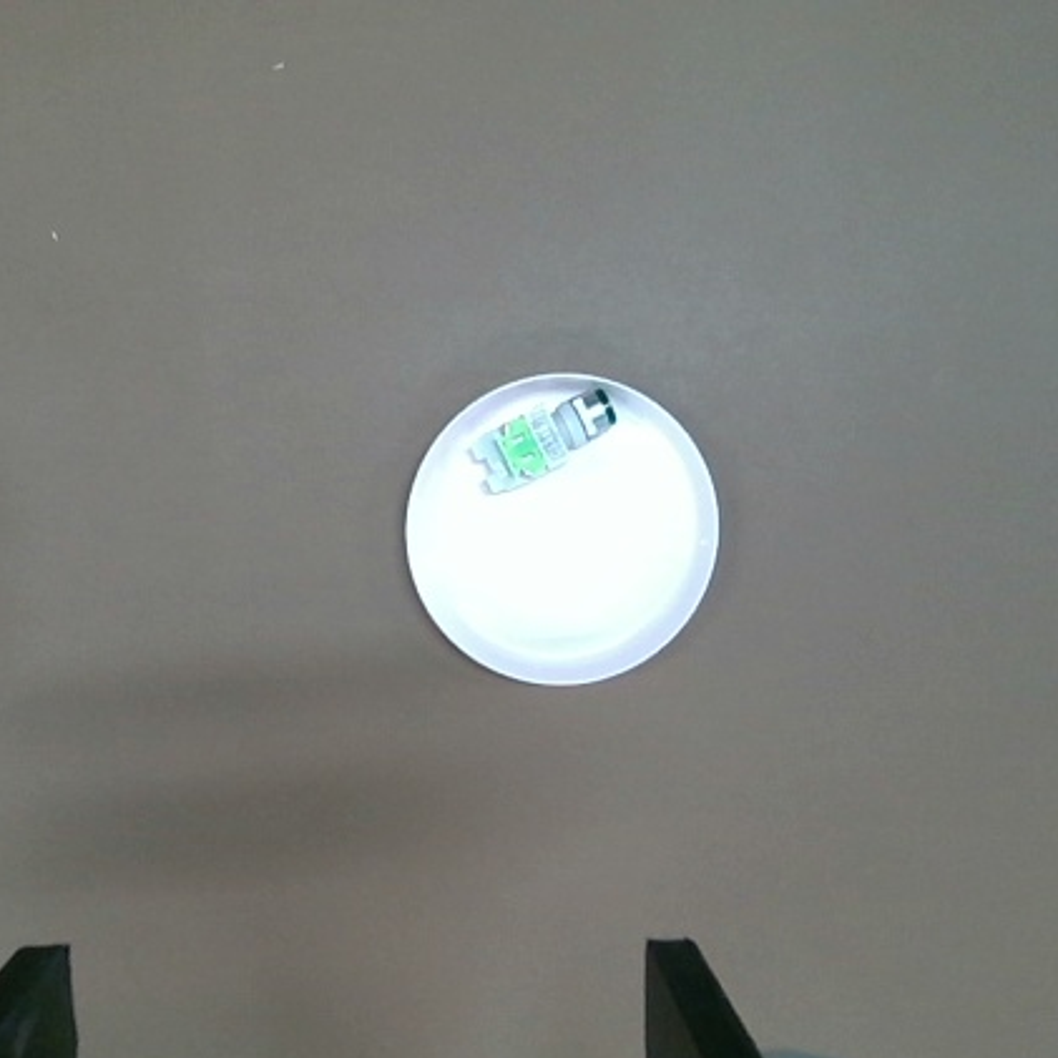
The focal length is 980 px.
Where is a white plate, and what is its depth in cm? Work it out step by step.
Pixel: (559, 579)
Endpoints: (408, 530), (717, 530)
Apparent span = 717 − 408 = 309 px
Actual span ≈ 18.4 cm
Distance = focal length × actual span / apparent span = 980 × 18.4 / 309 = 58.4 cm
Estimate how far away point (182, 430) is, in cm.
59.4
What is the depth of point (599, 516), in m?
0.589
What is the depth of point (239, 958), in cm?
63.8
